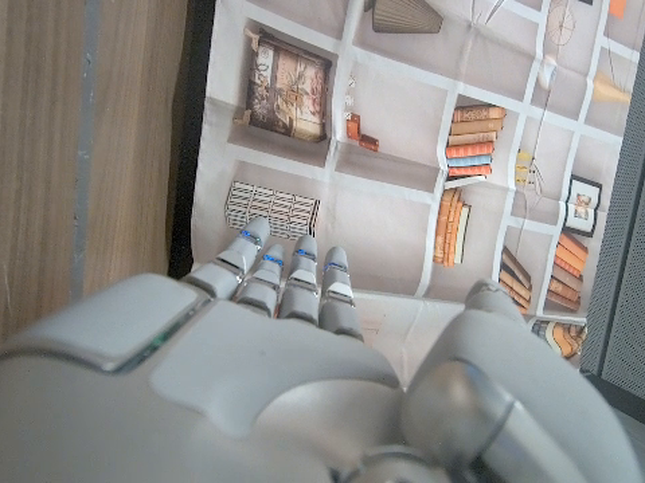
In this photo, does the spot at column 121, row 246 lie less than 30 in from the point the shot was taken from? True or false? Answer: true
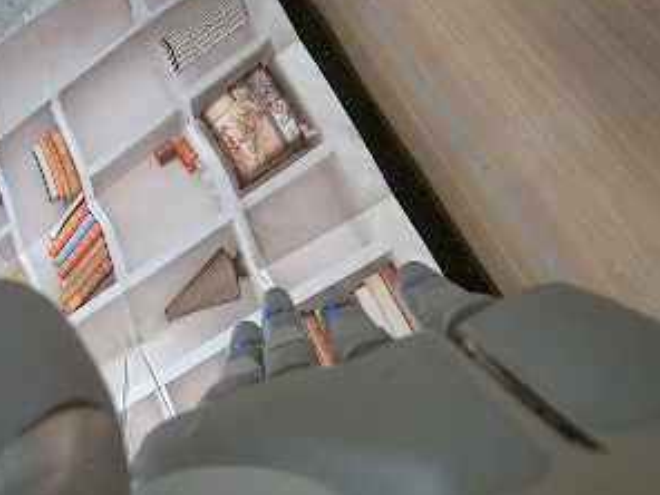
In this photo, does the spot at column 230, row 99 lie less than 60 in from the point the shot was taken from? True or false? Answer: true
